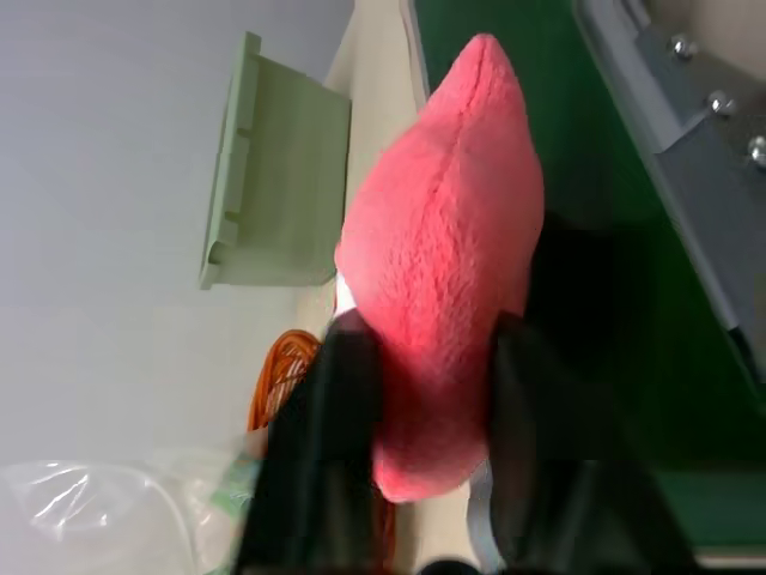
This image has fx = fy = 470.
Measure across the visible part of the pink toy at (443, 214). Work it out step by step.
True span ≈ 9.9 cm
Edge pixels: (385, 495), (481, 36)
Span in the image = √((481 − 385)² + (495 − 36)²) = 469 px
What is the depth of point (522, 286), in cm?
9.5
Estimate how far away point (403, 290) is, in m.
0.08
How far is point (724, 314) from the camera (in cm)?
10.2
